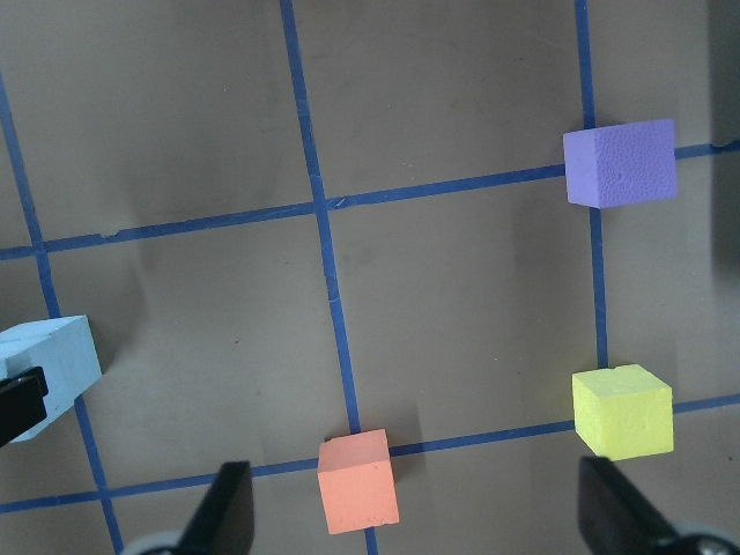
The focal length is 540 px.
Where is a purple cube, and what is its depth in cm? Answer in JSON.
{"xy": [621, 162], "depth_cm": 40.0}
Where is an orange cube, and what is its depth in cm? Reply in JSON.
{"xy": [360, 479], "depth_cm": 44.6}
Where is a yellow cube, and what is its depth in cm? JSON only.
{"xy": [623, 409], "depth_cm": 44.2}
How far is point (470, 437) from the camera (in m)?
0.508
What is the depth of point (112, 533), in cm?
51.7
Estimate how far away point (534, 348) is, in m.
0.493
